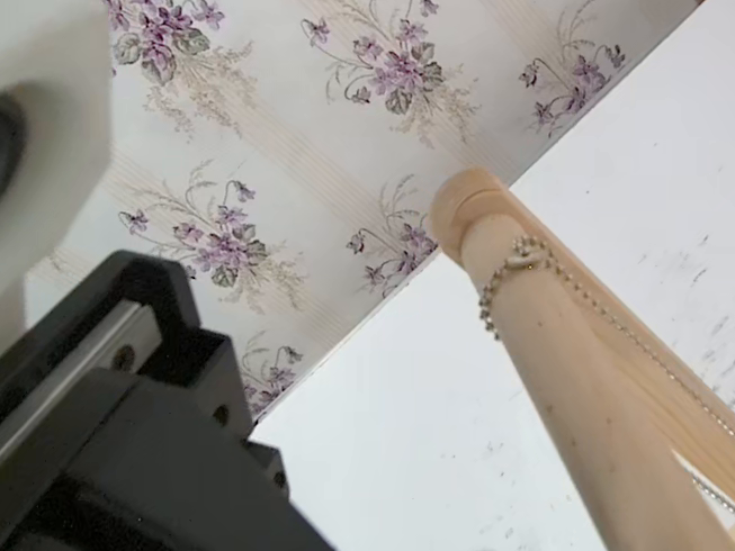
Input: Guess how far the spot at pixel (550,92) is from the lens. (in mm) A rough figure will do. Answer in JSON.
Output: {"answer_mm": 693}
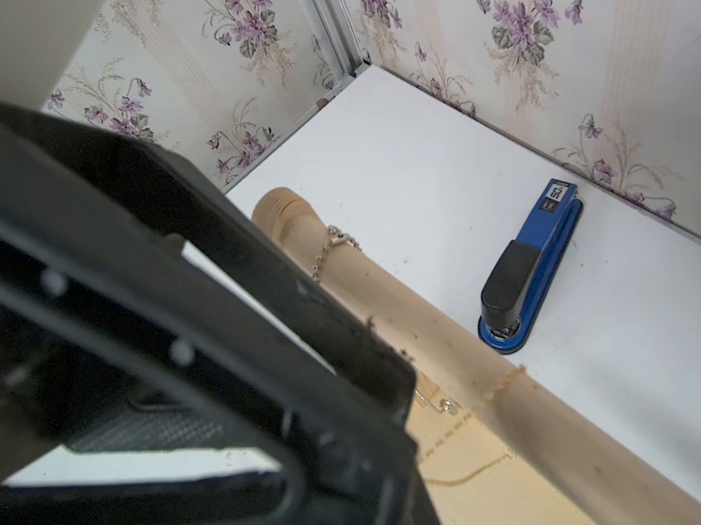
Input: Guess how far the blue stapler near (529,268) is from the lens. (in mm) A rough figure will do. Answer in JSON.
Output: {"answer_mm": 339}
